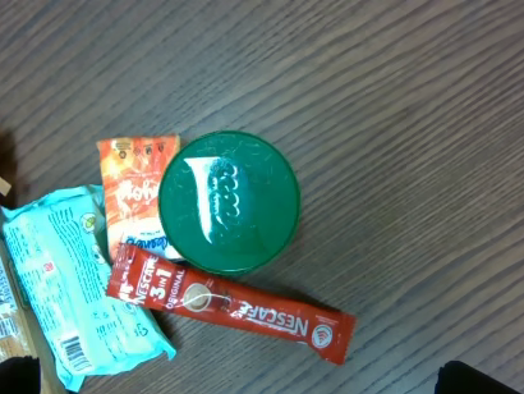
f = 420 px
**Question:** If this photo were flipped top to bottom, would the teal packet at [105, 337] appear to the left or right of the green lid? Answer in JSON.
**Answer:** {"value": "left"}

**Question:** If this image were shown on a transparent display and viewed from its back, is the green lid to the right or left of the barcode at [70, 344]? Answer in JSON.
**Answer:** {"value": "left"}

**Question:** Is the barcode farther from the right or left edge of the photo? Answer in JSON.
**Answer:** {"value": "right"}

